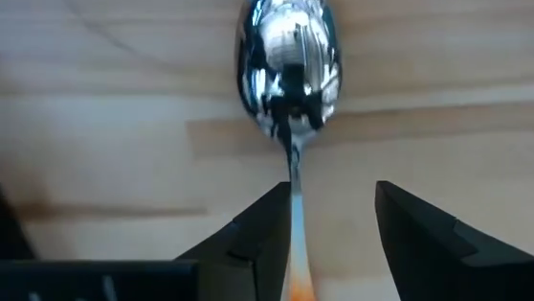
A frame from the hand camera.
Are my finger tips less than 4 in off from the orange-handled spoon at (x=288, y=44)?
yes
